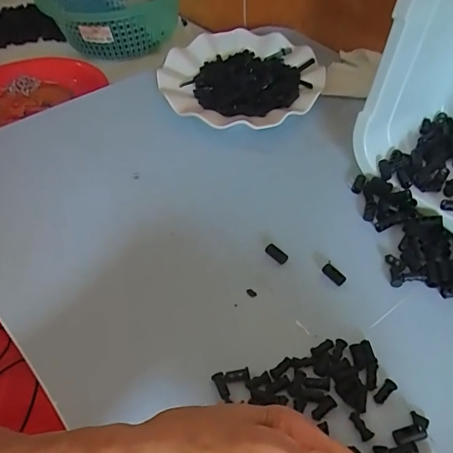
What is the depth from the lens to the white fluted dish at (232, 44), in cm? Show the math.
Opposite edges: (157, 76), (325, 81)
True span across the line of sight ~ 18.7 cm
Span in the image = sqrt((325 - 157)**2 + (81 - 76)**2) = 168 px
Focal length ~ 420 px
Depth = focal length * true span / span in the image = 420 * 18.7 / 168 = 46.8 cm
